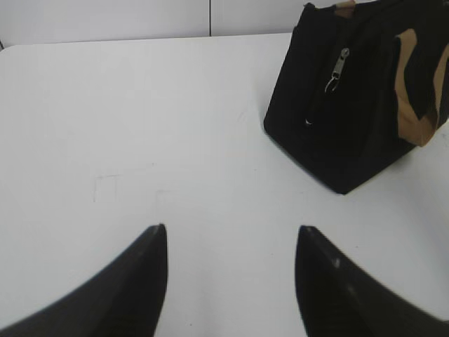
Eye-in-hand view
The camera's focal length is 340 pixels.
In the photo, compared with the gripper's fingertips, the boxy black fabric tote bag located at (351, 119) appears higher.
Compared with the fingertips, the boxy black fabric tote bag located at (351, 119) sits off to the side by 12.6cm right.
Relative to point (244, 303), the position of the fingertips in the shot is higher.
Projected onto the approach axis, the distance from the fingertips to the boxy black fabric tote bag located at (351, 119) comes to 25.1cm.
